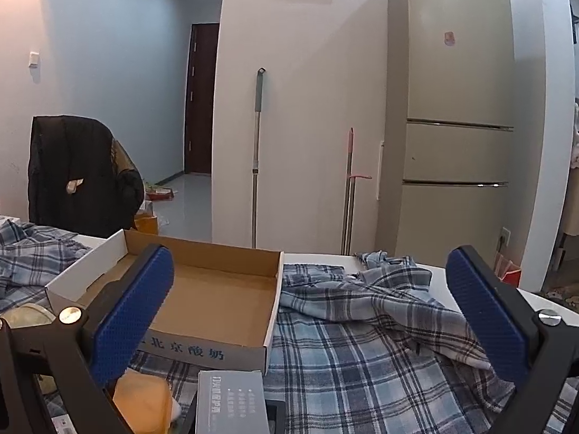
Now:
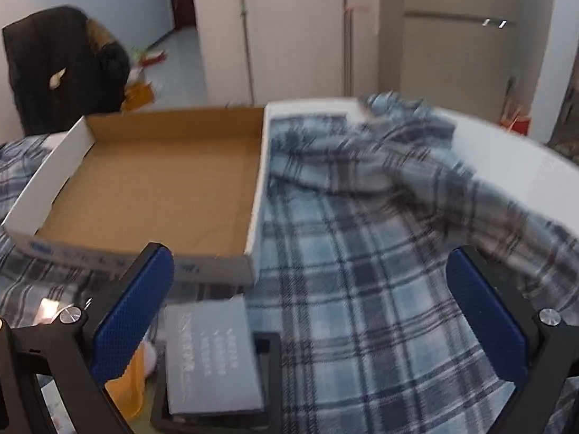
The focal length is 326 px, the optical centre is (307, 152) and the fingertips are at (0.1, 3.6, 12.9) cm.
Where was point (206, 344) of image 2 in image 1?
[231, 396]
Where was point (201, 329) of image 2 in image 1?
[228, 387]
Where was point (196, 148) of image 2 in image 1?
[218, 277]
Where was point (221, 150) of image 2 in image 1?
[241, 283]
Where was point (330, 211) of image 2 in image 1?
[326, 334]
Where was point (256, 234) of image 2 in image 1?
[271, 337]
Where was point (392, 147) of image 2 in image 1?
[379, 288]
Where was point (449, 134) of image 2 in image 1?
[427, 281]
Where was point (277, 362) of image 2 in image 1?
[282, 421]
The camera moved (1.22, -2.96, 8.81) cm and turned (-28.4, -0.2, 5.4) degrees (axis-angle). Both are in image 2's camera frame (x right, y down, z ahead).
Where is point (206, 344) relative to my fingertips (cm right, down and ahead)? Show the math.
In image 1: (231, 396)
Lens distortion: too large to triangulate
Depth by eye ~ 13.9 cm
Right of the camera ~ -5.1 cm
Down from the camera ~ 9.8 cm
From the fingertips = (right, down, depth) - fingertips = (-5.1, 9.8, 13.9) - (0.1, 3.6, 12.9) = (-5.2, 6.2, 1.0) cm
Between the fingers? no
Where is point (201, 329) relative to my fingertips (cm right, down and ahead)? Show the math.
In image 1: (228, 387)
Lens distortion: too large to triangulate
Depth by eye ~ 14.5 cm
Right of the camera ~ -5.5 cm
Down from the camera ~ 9.2 cm
From the fingertips = (right, down, depth) - fingertips = (-5.5, 9.2, 14.5) - (0.1, 3.6, 12.9) = (-5.6, 5.6, 1.6) cm
Between the fingers? no
